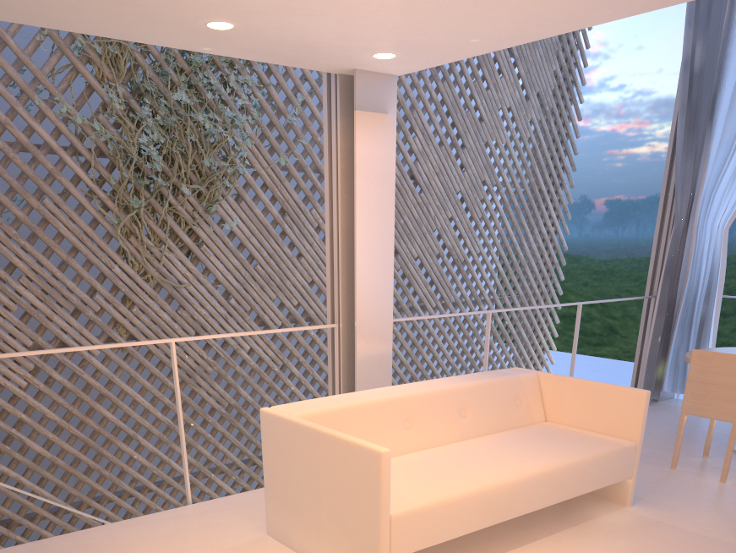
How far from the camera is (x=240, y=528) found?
1.83 meters

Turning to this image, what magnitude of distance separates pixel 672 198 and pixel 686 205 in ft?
0.38

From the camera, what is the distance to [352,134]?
2341mm

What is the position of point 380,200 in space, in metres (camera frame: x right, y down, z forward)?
(0.04, -0.21, 2.31)

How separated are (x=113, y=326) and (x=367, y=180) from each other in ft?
5.64

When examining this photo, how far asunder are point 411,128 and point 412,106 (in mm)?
114

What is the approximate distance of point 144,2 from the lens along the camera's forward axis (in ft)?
5.41

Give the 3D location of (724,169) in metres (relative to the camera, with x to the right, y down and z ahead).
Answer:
(1.51, -0.41, 3.33)

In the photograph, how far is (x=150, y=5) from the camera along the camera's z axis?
65.5 inches

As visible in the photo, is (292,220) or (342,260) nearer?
(342,260)

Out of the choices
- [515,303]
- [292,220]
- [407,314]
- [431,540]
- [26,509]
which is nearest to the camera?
[431,540]

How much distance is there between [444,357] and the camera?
203 inches

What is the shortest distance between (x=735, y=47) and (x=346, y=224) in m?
2.00

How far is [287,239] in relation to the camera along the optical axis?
5.64 m

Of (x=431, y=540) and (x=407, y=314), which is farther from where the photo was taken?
(x=407, y=314)

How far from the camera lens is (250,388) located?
5442mm

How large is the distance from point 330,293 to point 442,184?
8.92ft

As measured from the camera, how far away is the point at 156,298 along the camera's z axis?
3514 millimetres

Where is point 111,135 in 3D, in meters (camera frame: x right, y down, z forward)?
(-1.07, -0.54, 3.29)

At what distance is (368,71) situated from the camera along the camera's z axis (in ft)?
7.44

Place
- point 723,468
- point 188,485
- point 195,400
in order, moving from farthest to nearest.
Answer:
1. point 195,400
2. point 723,468
3. point 188,485

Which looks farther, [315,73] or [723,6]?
[315,73]

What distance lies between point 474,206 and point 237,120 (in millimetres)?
2067
